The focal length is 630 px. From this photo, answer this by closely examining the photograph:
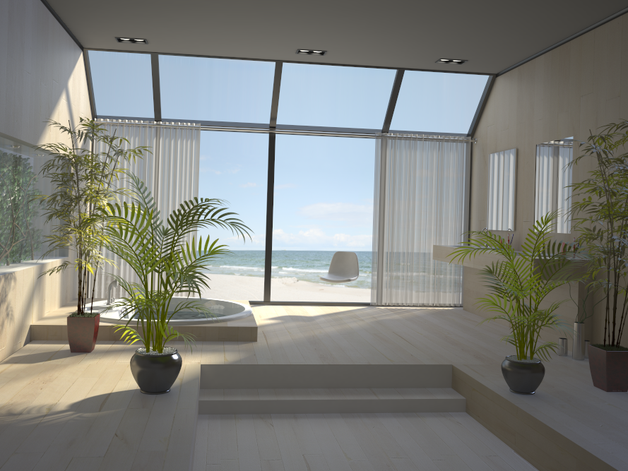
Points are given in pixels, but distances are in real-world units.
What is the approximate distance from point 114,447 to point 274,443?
1.12 metres

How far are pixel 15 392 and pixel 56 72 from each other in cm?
306

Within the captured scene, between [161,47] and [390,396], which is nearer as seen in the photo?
[390,396]

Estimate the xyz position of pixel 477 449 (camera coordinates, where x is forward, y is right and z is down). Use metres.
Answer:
(3.70, 0.95, 1.24)

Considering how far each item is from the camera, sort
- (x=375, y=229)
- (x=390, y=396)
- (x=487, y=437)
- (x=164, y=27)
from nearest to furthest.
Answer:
(x=487, y=437) → (x=390, y=396) → (x=164, y=27) → (x=375, y=229)

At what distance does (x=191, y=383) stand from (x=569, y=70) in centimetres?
427

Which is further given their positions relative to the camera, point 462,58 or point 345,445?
point 462,58

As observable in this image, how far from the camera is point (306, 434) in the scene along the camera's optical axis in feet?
12.6

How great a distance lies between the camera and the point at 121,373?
160 inches

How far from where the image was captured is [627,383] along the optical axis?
4.07 m

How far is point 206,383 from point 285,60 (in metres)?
3.78

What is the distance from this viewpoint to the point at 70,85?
19.6 ft

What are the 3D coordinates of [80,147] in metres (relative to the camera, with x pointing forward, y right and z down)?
(6.49, -2.46, -0.93)

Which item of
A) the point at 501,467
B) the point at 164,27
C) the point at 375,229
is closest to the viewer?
the point at 501,467

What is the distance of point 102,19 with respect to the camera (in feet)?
17.8

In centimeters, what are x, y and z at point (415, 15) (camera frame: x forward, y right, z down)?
(513, 84, -183)

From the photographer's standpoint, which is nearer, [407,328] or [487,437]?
[487,437]

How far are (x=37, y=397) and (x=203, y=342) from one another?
1.76m

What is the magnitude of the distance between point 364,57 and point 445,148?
1.75 metres

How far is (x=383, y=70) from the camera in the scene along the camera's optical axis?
695 inches

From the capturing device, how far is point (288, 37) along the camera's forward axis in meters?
5.87

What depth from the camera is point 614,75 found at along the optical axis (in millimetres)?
4998

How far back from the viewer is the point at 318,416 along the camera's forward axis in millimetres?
4180
